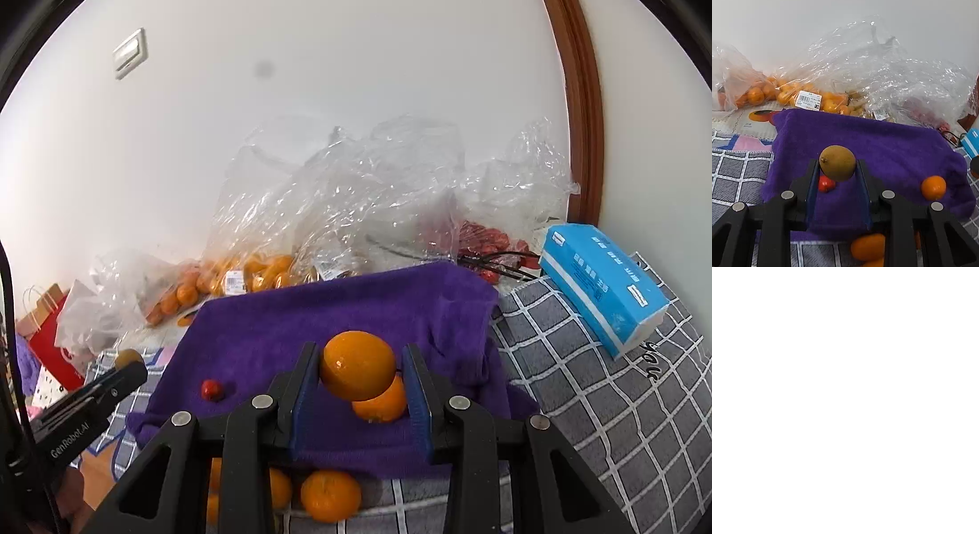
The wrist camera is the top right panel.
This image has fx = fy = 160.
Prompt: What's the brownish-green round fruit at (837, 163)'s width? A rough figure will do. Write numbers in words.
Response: twenty-seven millimetres

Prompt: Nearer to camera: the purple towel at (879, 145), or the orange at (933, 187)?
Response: the orange

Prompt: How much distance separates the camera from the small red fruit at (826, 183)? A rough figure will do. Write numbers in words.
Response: one hundred ninety-six millimetres

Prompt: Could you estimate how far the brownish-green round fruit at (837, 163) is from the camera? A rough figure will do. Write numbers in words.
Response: one hundred nine millimetres

